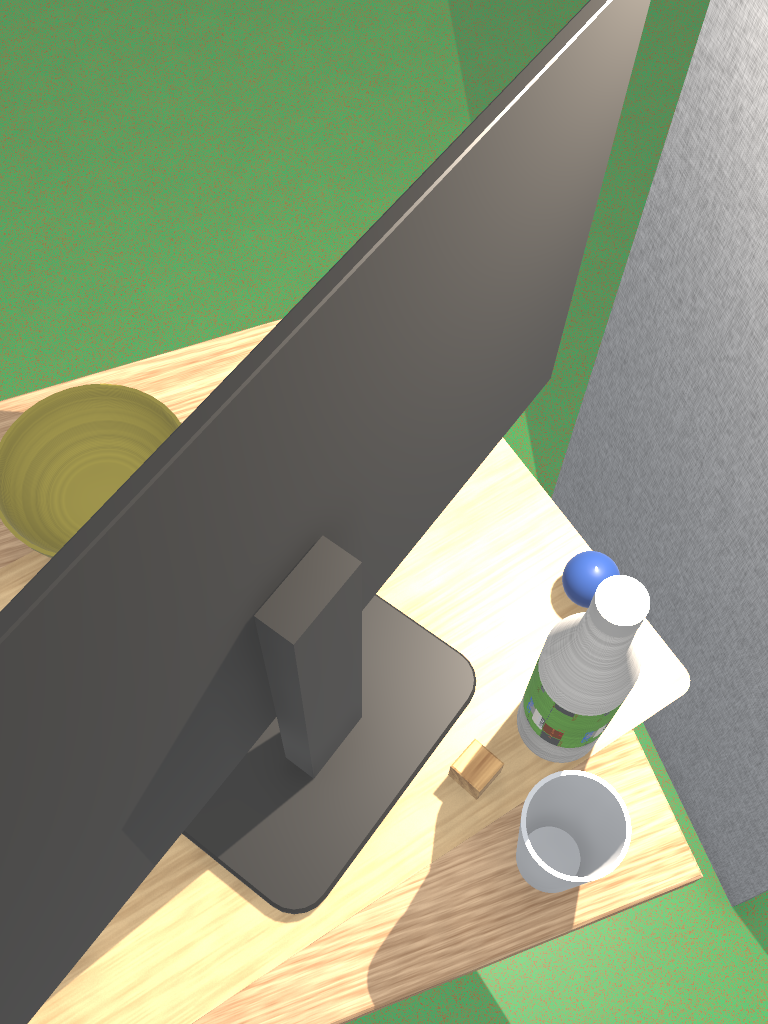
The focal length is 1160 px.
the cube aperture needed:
2.8 centimetres
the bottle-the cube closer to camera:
the bottle
